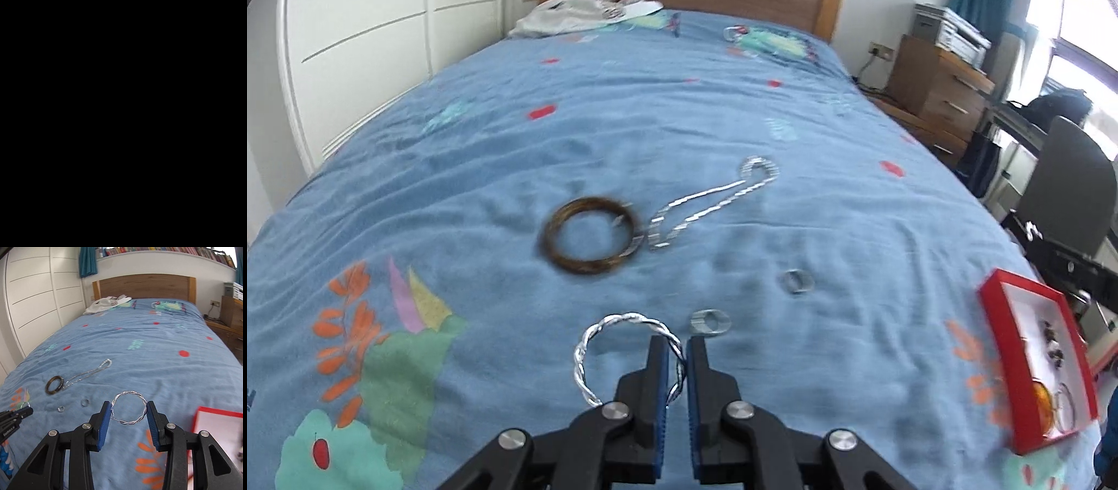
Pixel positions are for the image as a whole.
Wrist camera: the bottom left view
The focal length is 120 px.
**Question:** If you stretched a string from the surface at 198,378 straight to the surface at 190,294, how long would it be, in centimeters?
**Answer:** 152.7 centimeters

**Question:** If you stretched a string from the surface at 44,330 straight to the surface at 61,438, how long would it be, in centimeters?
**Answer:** 151.0 centimeters

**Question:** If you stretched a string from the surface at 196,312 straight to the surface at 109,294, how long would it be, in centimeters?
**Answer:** 127.3 centimeters

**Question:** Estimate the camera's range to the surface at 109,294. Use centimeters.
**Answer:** 153.0 centimeters

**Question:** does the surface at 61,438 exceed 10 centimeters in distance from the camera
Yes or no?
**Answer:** no

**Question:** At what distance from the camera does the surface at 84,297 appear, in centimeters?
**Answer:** 174.0 centimeters

